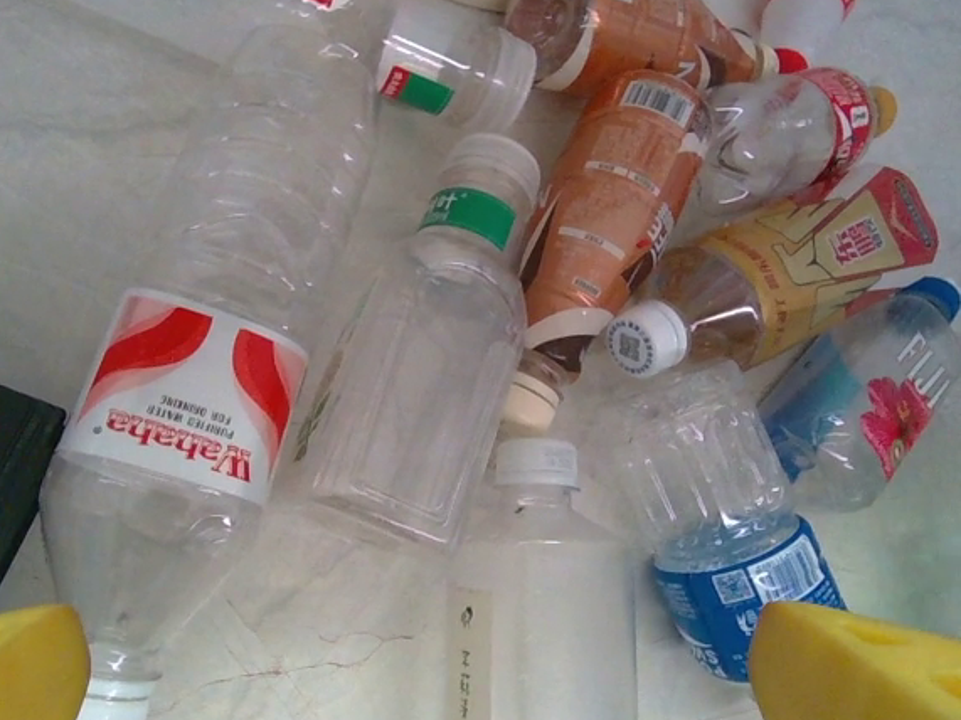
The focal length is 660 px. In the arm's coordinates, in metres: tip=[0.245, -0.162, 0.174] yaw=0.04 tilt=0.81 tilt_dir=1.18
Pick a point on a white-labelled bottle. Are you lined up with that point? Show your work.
White-labelled bottle: at (155, 490)
Where the gripper would land if lowered vertically: (238, 602)
Offset right in the image ≈ -0.033 m
Offset up in the image ≈ 0.031 m
Image right, in the arm's axes = (cos(yaw), sin(yaw)) = (cos(0.04), sin(0.04)) = (0.999, 0.040)
Image up, in the arm's axes = (-sin(yaw), cos(yaw)) = (-0.040, 0.999)
Move = offset right × image right + offset up × image up = -0.033 × (0.999, 0.040) + 0.031 × (-0.040, 0.999) = (-0.034, 0.030) m
Goal = tip + move = (0.245, -0.162) + (-0.034, 0.030) = (0.211, -0.132) m
Distance to move = √((-0.034)² + 0.030²) = 0.045 m
Lined up (within 0.02 m)? 0.045 ≥ 0.02, so no
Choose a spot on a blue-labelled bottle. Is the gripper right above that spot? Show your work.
Blue-labelled bottle: at (700, 476)
Where the gripper would land if lowered vertically: (238, 602)
Offset right in the image ≈ 0.175 m
Offset up in the image ≈ 0.045 m
Image right, in the arm's axes = (cos(yaw), sin(yaw)) = (cos(0.04), sin(0.04)) = (0.999, 0.040)
Image up, in the arm's axes = (-sin(yaw), cos(yaw)) = (-0.040, 0.999)
Move = offset right × image right + offset up × image up = 0.175 × (0.999, 0.040) + 0.045 × (-0.040, 0.999) = (0.173, 0.052) m
Goal = tip + move = (0.245, -0.162) + (0.173, 0.052) = (0.418, -0.110) m
Distance to move = √(0.173² + 0.052²) = 0.181 m
Lined up (within 0.02 m)? 0.181 ≥ 0.02, so no
